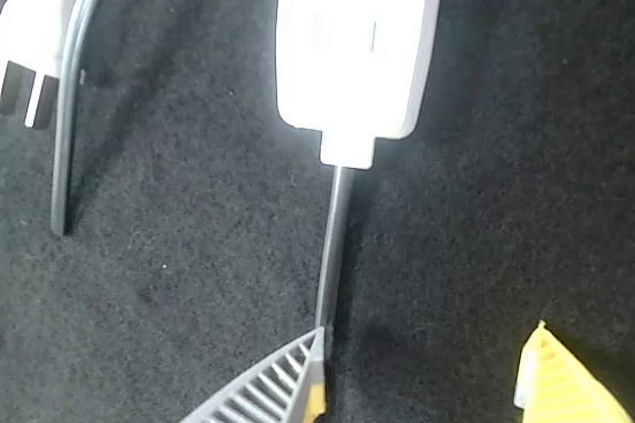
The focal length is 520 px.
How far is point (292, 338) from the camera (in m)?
0.14
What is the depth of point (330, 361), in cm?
13.3
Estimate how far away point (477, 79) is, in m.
0.12
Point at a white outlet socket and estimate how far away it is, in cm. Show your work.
Pixel: (352, 58)
Endpoints: (276, 81), (425, 81)
Span in the image = 425 - 276 = 149 px
Physical span: about 3.1 cm
Distance from the camera = focal length * physical span / span in the image = 520 * 3.1 / 149 = 10.8 cm
